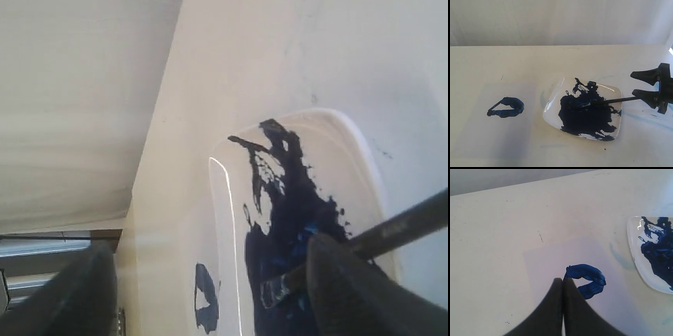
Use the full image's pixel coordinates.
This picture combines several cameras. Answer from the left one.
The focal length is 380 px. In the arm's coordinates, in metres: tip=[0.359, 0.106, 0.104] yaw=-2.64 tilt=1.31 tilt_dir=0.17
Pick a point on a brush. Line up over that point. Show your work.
Brush: at (402, 224)
Going straight down, the gripper lands at: (398, 257)
Gap right in the image ≈ 0.005 m
Gap up in the image ≈ 0.013 m
Image right, in the arm's axes = (cos(yaw), sin(yaw)) = (cos(-2.64), sin(-2.64)) = (-0.877, -0.481)
Image up, in the arm's axes = (-sin(yaw), cos(yaw)) = (0.481, -0.877)
Move = gap right × image right + gap up × image up = 0.005 × (-0.877, -0.481) + 0.013 × (0.481, -0.877) = (0.002, -0.014) m
Target = tip + move = (0.359, 0.106) + (0.002, -0.014) = (0.361, 0.092) m
Distance to move = √(0.002² + (-0.014)²) = 0.014 m
Lined up to begin with (within 0.02 m)? 0.014 < 0.02, so yes
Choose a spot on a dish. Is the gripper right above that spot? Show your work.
Dish: at (357, 152)
Going straight down, the gripper lands at: (398, 257)
Gap right in the image ≈ -0.052 m
Gap up in the image ≈ 0.039 m
Image right, in the arm's axes = (cos(yaw), sin(yaw)) = (cos(-2.64), sin(-2.64)) = (-0.877, -0.481)
Image up, in the arm's axes = (-sin(yaw), cos(yaw)) = (0.481, -0.877)
Move = gap right × image right + gap up × image up = -0.052 × (-0.877, -0.481) + 0.039 × (0.481, -0.877) = (0.064, -0.009) m
Target = tip + move = (0.359, 0.106) + (0.064, -0.009) = (0.423, 0.097) m
Distance to move = √(0.064² + (-0.009)²) = 0.065 m
Lined up (within 0.02 m)? 0.065 ≥ 0.02, so no
